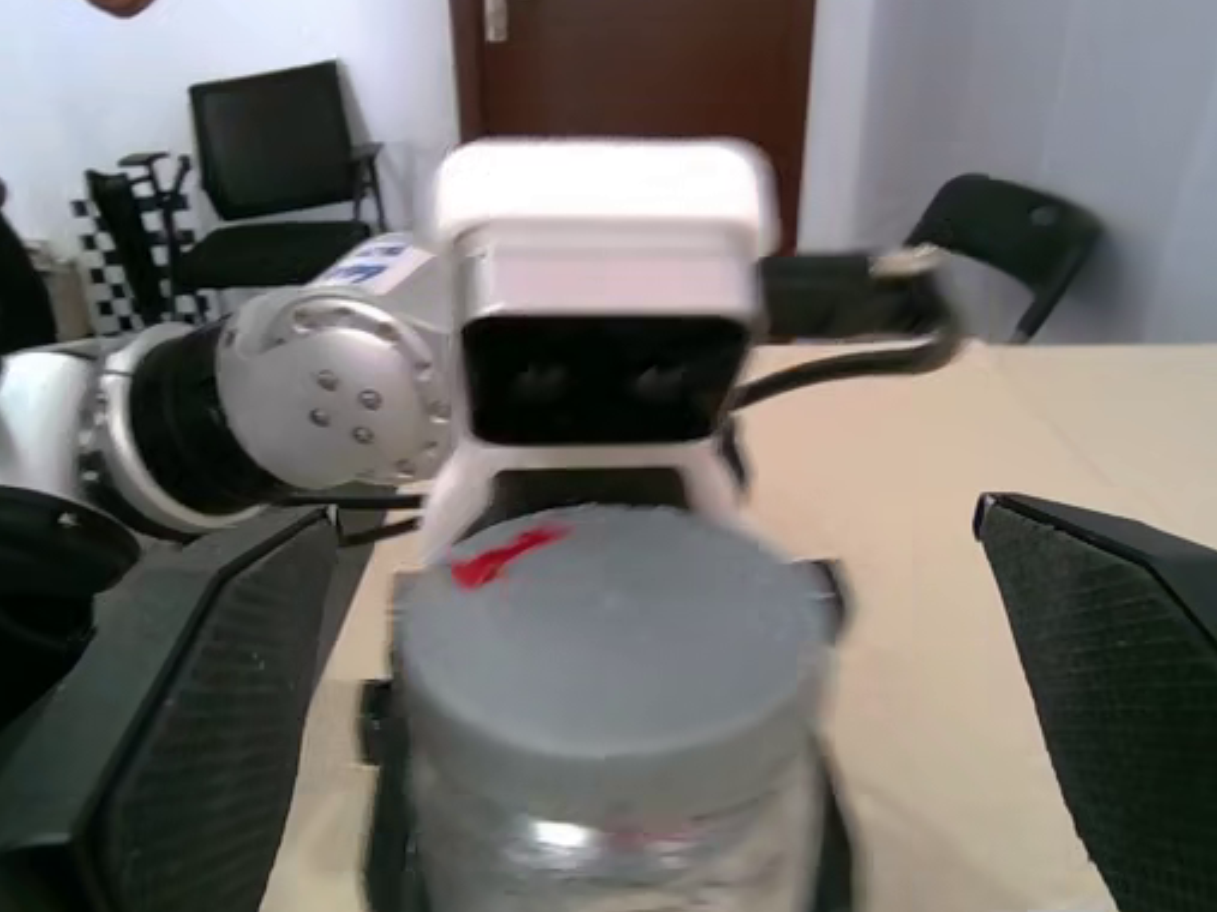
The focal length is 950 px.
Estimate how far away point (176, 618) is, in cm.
7.0
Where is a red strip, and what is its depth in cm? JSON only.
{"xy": [486, 567], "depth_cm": 10.5}
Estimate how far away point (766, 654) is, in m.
0.09
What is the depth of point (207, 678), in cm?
6.9
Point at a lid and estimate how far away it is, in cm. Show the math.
Position in the image: (608, 666)
Edges: (399, 664), (824, 664)
Size in pixels = 824 − 399 = 425 px
Real size ≈ 4.1 cm
Depth = focal length × real size ÷ size in pixels = 950 × 4.1 ÷ 425 = 9.2 cm
